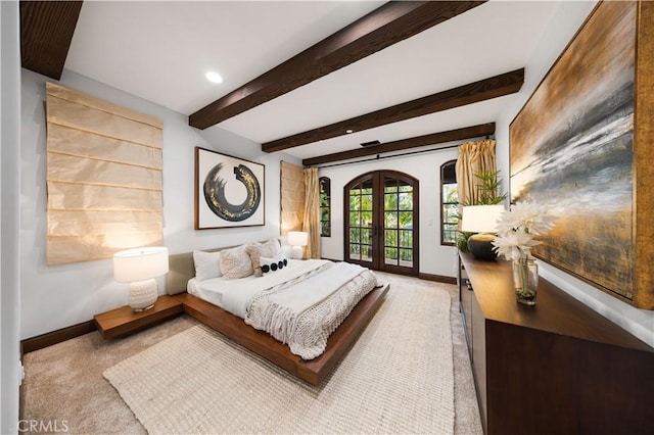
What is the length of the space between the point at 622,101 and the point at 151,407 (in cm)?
284

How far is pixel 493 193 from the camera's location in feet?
8.63

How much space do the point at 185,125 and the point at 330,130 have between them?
1936 millimetres

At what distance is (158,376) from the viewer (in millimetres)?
1636

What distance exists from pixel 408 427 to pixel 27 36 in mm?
3511

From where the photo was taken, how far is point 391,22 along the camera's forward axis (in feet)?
4.47

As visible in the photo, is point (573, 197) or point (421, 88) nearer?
point (573, 197)

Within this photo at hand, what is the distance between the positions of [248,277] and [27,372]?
174 centimetres

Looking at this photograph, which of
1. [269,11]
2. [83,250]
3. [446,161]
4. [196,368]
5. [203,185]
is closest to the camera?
[269,11]

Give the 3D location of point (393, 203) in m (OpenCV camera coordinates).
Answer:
(1.31, -0.27, 4.27)

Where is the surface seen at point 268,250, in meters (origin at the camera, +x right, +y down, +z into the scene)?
(-0.86, 0.48, 3.17)

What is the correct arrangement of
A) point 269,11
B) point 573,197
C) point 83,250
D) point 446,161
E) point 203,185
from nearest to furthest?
point 573,197 < point 269,11 < point 83,250 < point 203,185 < point 446,161

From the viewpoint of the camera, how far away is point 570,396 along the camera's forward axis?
874 mm

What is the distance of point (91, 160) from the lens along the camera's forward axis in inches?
83.0

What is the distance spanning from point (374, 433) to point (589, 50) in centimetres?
223

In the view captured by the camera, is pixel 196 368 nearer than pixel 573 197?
No

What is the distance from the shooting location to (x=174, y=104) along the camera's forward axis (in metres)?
2.61

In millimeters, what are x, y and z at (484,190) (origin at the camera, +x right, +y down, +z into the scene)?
(2048, -351, 2824)

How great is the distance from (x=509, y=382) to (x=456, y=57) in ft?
7.34

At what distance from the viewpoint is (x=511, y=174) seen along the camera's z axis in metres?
2.11

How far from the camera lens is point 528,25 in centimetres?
150

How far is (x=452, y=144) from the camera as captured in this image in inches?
142
